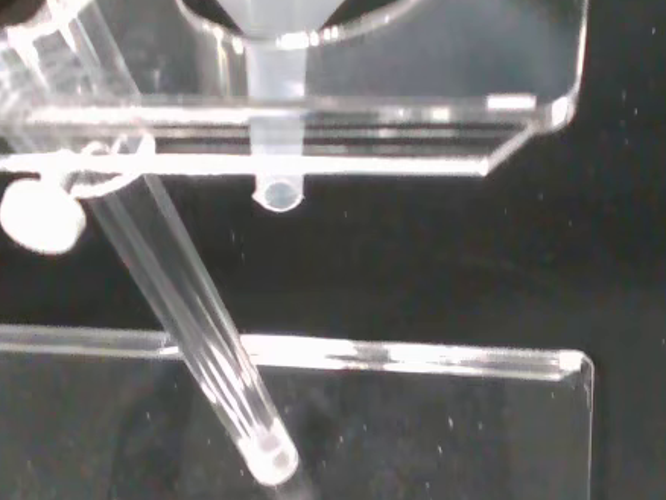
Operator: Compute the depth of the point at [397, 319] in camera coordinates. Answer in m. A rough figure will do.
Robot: around 0.33 m
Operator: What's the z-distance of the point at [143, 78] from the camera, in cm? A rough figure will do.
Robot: around 14 cm
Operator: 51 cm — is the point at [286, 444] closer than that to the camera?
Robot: yep
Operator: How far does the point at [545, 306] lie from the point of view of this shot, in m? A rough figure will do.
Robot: around 0.32 m
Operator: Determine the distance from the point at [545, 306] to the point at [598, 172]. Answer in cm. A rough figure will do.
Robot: around 7 cm
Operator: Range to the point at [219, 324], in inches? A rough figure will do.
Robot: around 9 in
